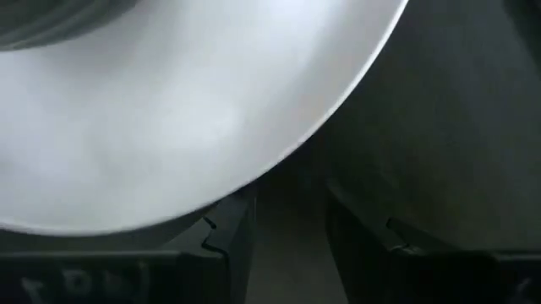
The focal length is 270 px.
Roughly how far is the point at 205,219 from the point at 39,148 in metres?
0.097

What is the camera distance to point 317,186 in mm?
119

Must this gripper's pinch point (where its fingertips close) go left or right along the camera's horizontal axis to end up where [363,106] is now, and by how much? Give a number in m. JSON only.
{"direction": "right", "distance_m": 0.029}

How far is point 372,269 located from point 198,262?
0.043m

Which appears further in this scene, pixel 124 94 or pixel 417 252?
pixel 124 94

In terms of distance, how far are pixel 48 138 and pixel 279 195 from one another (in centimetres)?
10.6

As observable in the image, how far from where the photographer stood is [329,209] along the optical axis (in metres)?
0.097

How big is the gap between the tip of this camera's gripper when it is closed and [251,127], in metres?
0.034

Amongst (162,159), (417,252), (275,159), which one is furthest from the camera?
(162,159)

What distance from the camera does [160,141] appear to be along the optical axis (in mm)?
119

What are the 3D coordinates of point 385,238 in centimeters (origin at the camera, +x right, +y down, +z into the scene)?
(2.6, 2.0, 6.3)

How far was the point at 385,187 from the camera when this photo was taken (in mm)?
116

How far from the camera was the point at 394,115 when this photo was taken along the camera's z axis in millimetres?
114

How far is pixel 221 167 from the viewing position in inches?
4.18

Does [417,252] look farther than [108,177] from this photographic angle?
No

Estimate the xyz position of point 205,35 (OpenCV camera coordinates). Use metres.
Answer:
(-0.028, -0.051, 0.119)

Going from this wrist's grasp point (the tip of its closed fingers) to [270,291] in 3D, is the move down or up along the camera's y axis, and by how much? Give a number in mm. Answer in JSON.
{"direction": "down", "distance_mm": 47}

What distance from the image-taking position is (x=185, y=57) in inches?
4.75

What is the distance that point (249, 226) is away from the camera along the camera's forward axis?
9.1 centimetres

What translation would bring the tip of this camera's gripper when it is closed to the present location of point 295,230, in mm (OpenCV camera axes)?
(1, 16, 13)

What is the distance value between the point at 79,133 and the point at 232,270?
10.0 centimetres

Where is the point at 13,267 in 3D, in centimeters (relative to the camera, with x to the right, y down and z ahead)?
(-3.3, 1.5, 3.5)

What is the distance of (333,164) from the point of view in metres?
0.118

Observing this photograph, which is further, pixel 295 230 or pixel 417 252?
pixel 295 230

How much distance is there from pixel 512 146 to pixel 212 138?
0.123 meters

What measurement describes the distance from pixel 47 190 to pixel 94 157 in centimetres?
2.1

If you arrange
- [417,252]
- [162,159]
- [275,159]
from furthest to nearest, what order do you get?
[162,159]
[275,159]
[417,252]
